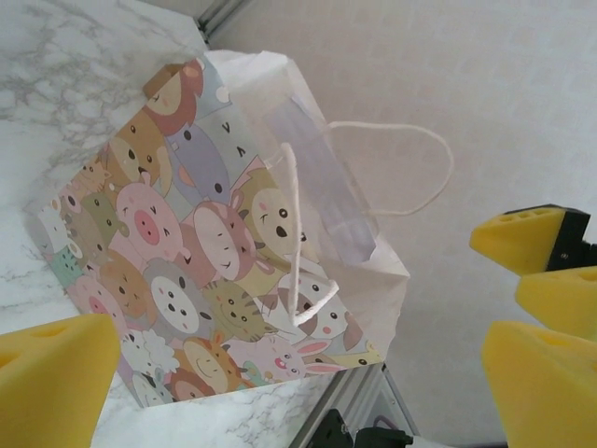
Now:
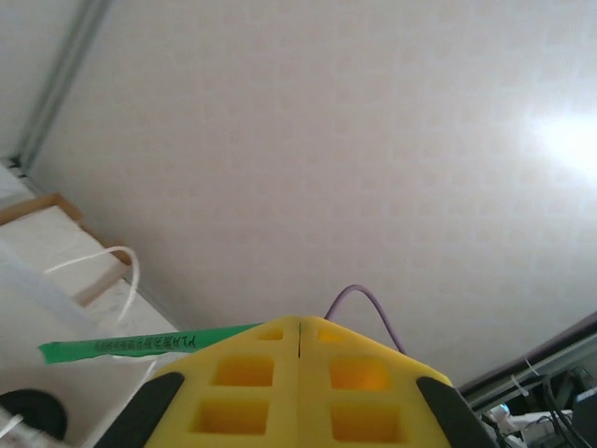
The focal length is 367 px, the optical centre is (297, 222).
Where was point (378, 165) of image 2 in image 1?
out of view
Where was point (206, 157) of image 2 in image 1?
[422, 80]
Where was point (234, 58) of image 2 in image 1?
out of view
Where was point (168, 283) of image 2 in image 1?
hidden
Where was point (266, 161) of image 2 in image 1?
[496, 105]
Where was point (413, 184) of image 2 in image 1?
out of view
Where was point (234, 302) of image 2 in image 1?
hidden
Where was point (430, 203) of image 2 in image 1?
out of view
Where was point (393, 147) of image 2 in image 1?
out of view
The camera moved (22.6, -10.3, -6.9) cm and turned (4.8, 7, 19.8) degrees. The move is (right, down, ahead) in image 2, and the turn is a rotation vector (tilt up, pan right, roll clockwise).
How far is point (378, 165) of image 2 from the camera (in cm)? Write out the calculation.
Match in image 1: out of view, so can't triangulate
Estimated depth ≈ 62.8 cm
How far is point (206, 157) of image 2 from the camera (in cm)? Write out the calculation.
Match in image 1: (422, 80)
Lens distortion: small
Without the rotation = (422, 80) rotated by (-4.8, -7, -19.8) degrees = (325, 93)
Shift in x = 325 − 206 = 119 px
Pixels from centre = 325 − 297 = 28 px
Depth = (focal length × move right − pixels from centre × move ahead) ÷ shift = (367 × 22.6 − 28 × (-6.9)) ÷ 119 = (8294.2 − (-193.2)) ÷ 119 = 8487.4 ÷ 119 = 71.3 cm
